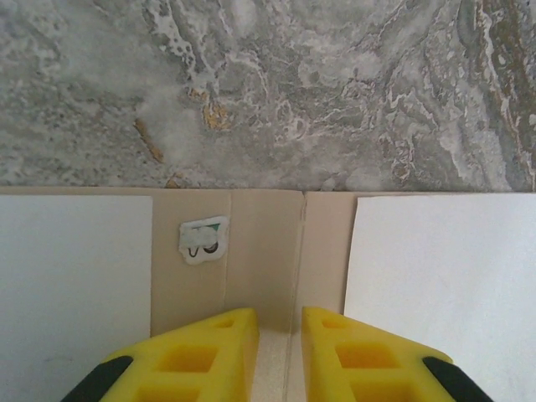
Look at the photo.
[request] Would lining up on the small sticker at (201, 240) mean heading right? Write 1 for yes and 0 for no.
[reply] 0
